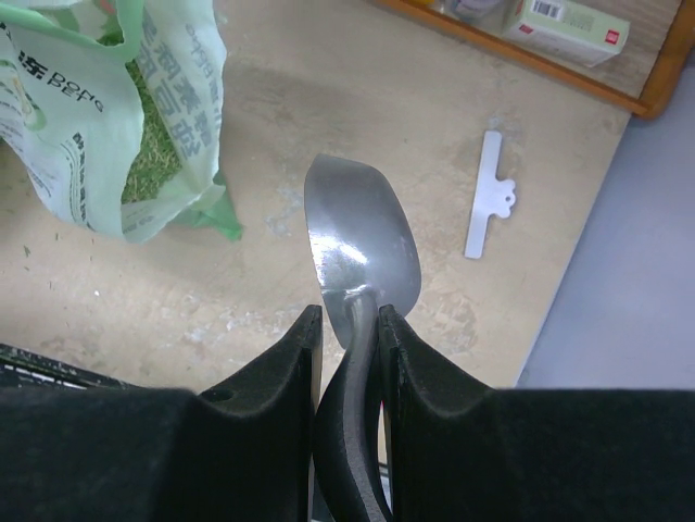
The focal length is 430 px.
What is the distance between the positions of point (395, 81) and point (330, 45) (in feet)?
0.272

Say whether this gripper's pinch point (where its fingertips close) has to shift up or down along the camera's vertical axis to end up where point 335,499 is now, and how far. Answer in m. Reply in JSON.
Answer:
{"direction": "down", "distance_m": 0.037}

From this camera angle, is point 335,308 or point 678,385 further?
point 678,385

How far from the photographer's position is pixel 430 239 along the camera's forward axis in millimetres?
517

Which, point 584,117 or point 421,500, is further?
point 584,117

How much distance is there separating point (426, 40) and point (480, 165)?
0.506ft

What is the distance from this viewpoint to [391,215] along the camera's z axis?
0.572ft

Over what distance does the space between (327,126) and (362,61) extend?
82 millimetres

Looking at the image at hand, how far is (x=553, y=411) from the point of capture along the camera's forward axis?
0.111 feet

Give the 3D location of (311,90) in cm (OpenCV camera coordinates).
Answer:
(-4.9, -19.9, 48.1)

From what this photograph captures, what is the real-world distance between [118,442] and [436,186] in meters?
0.500

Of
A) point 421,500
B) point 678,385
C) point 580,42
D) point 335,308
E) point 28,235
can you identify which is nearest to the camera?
point 421,500

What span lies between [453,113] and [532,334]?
0.962 feet

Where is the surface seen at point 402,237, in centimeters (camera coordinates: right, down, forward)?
(1.9, -1.2, 17.2)

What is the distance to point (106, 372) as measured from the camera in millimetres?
519

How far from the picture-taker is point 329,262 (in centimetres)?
16.0

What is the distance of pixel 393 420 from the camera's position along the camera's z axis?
101 mm

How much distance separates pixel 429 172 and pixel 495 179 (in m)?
0.078

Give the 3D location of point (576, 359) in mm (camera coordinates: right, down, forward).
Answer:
(263, 110, 502)

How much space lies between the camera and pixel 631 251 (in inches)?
18.58

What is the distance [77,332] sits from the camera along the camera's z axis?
50.8cm

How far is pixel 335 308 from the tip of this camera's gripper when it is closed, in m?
0.011

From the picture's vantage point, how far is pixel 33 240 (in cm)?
48.8

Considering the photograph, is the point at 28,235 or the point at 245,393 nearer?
the point at 245,393

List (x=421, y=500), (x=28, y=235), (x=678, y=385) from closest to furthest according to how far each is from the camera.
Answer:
(x=421, y=500), (x=678, y=385), (x=28, y=235)

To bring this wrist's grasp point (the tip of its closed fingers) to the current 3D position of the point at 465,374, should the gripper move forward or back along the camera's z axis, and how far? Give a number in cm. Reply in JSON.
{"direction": "back", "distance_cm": 6.4}

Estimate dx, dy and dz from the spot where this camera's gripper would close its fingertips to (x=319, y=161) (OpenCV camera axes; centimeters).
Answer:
(-1.4, -6.3, 4.0)
